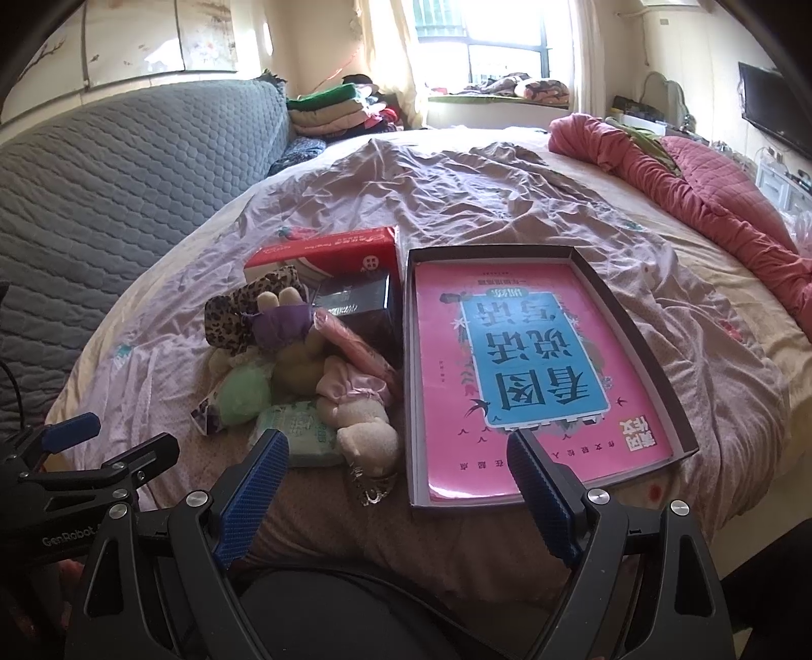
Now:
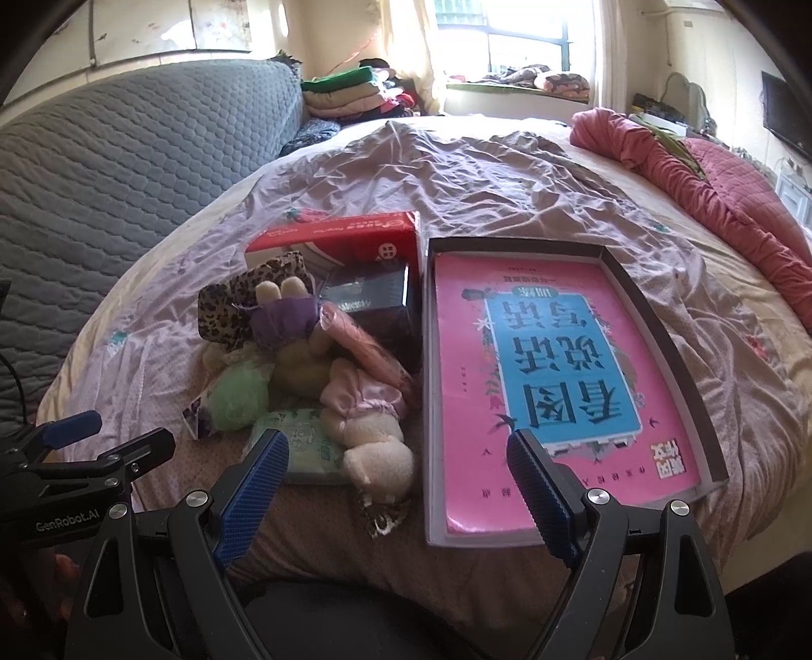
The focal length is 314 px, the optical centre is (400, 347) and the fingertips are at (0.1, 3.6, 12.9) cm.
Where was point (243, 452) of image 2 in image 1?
[248, 444]
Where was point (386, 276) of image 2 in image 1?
[371, 285]
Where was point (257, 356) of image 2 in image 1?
[259, 357]
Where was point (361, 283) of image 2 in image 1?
[349, 291]
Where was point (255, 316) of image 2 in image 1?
[257, 322]
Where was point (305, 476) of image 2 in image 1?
[305, 458]
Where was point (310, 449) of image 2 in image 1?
[308, 434]
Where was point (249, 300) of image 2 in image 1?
[250, 309]
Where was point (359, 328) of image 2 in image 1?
[348, 328]
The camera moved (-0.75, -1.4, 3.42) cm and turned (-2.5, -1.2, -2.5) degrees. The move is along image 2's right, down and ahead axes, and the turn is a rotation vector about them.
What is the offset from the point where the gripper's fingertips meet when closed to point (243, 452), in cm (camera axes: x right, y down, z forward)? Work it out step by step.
Match in image 1: (248, 444)
Lens distortion: too large to triangulate
Estimated depth ≈ 19.9 cm
Right of the camera ≈ -11.4 cm
Down from the camera ≈ 7.6 cm
From the fingertips = (right, down, depth) - fingertips = (-11.4, 7.6, 19.9) - (0.1, 3.6, 12.9) = (-11.5, 4.0, 7.0) cm
Between the fingers? no
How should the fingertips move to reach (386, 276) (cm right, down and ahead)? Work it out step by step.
Match in image 1: (371, 285)
Lens distortion: small
Without the rotation = (371, 285) rotated by (2.5, 1.2, 2.5) degrees = (380, 270)
Shift in x = 380 - 386 = -6 px, too small to triangulate
Estimated depth ≈ 25.3 cm
Right of the camera = (x - centre x) · depth / focal length = (386 - 400) · 25.3 / 314 = -1.1 cm
Down from the camera = (y - centre y) · depth / focal length = (276 - 347) · 25.3 / 314 = -5.7 cm
From the fingertips = (right, down, depth) - fingertips = (-1.1, -5.7, 25.3) - (0.1, 3.6, 12.9) = (-1.2, -9.3, 12.4) cm
Between the fingers? no
